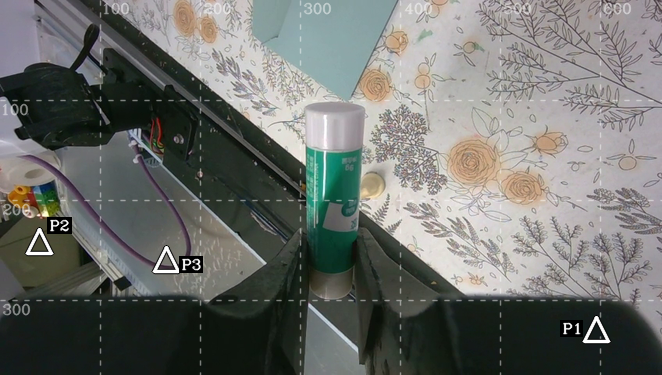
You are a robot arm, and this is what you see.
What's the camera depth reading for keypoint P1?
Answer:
Looks like 31 millimetres.
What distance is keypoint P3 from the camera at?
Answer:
It's about 611 millimetres away.
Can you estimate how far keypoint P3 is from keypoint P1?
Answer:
That's roughly 676 millimetres.
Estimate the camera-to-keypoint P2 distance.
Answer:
The camera is 2140 millimetres from keypoint P2.
